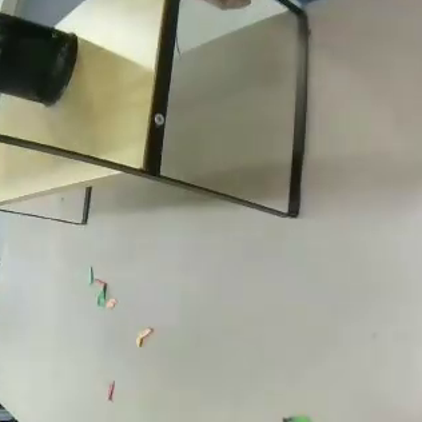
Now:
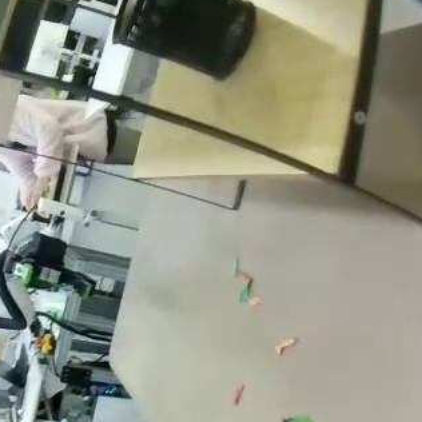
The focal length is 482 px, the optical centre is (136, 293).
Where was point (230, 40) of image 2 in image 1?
[56, 69]
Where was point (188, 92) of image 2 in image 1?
[26, 120]
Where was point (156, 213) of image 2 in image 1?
[14, 240]
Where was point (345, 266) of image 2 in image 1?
[183, 255]
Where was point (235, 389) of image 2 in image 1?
[108, 386]
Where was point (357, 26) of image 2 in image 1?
[155, 42]
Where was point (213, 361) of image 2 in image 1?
[83, 366]
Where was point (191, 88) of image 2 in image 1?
[28, 116]
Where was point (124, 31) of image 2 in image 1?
out of view
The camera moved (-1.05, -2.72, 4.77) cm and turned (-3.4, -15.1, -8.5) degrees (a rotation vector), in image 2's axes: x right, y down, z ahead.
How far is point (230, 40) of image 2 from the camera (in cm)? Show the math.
Match in image 1: (56, 69)
Lens distortion: too large to triangulate
Depth ≈ 35.6 cm
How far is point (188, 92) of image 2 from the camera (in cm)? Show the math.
Match in image 1: (26, 120)
Lens distortion: too large to triangulate
Depth ≈ 47.3 cm
